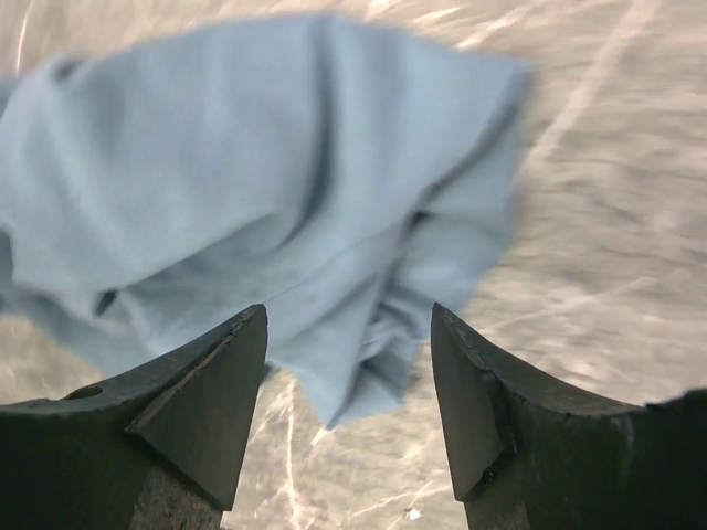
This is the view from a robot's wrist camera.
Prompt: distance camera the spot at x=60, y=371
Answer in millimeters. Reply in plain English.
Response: From the lens, the spot at x=60, y=371 is about 328 mm away.

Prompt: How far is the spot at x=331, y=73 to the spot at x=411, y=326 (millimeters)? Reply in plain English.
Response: The direct distance between the spot at x=331, y=73 and the spot at x=411, y=326 works out to 138 mm.

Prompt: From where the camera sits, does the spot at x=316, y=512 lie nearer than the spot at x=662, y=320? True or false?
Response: false

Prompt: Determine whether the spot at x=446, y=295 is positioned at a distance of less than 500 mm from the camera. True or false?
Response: true

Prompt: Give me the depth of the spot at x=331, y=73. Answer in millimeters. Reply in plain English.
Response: The picture puts the spot at x=331, y=73 at a depth of 193 mm.

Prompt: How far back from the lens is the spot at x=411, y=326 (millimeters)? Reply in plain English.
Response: The depth of the spot at x=411, y=326 is 247 mm.

